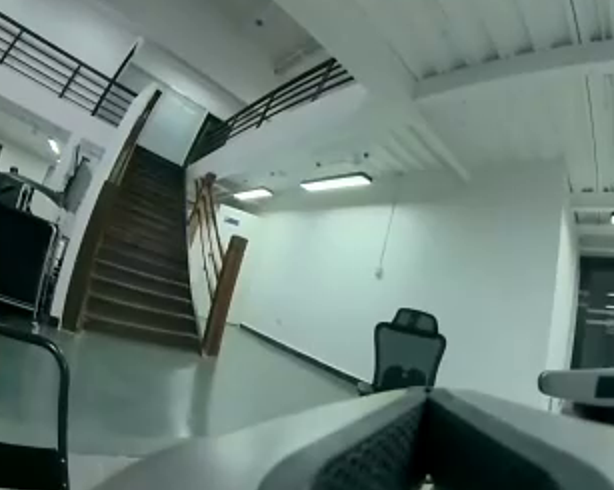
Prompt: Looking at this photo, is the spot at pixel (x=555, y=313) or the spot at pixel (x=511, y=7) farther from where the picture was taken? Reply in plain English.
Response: the spot at pixel (x=555, y=313)

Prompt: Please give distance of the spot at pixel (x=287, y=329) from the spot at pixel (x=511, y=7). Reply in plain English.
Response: approx 4.47 m

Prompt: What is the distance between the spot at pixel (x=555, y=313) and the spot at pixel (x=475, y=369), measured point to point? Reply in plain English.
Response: 0.87 m

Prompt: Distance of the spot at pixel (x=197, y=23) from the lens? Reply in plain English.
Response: About 6.01 m from the camera.

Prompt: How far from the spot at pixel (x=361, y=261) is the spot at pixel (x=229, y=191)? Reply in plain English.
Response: The distance is about 3.30 m.

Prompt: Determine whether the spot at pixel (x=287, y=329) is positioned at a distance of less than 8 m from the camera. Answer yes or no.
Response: yes

